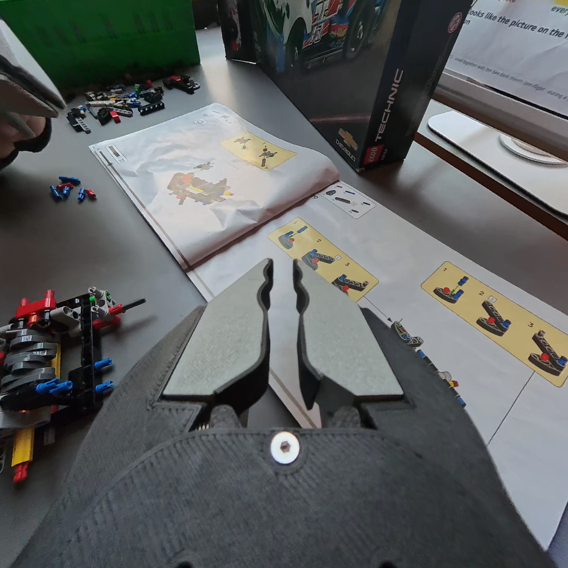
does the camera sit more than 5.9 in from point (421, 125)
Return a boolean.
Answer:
true
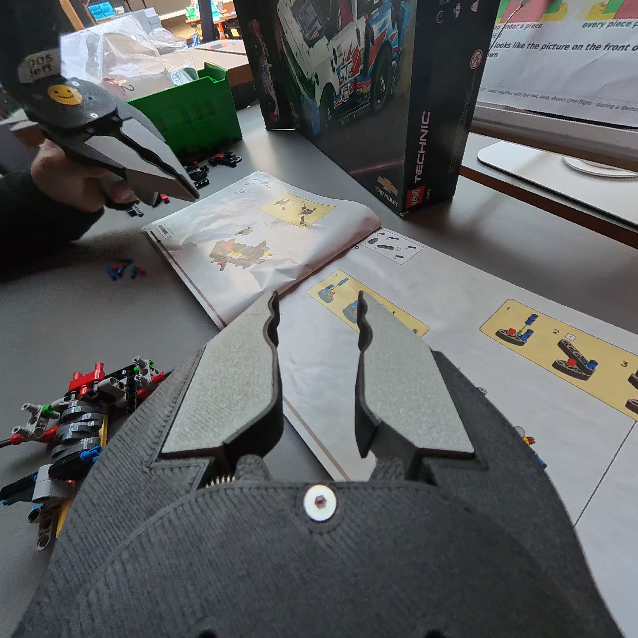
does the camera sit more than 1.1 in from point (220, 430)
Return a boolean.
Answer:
true
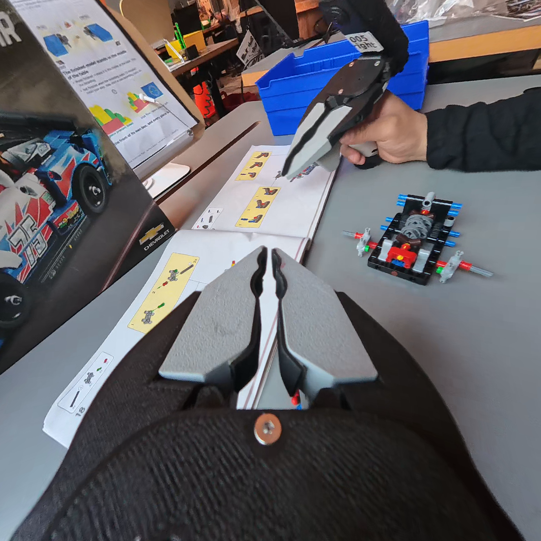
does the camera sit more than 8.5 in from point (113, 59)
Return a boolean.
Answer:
true
